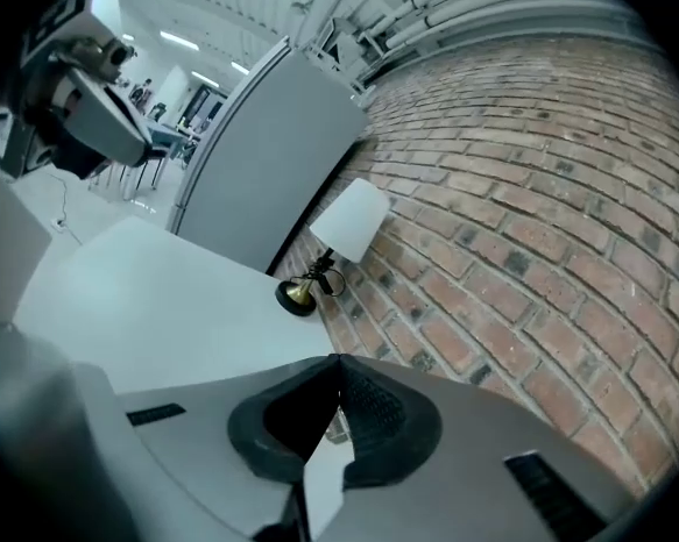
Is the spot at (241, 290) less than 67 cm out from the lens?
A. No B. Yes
B
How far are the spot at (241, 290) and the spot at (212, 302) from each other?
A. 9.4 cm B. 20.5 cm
A
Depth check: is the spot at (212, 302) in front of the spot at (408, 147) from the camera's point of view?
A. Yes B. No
A
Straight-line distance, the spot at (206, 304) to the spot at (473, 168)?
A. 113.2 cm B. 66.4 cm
B
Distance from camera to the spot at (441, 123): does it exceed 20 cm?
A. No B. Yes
B
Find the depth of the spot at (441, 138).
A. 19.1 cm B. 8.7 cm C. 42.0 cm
C
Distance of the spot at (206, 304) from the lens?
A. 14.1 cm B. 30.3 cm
B
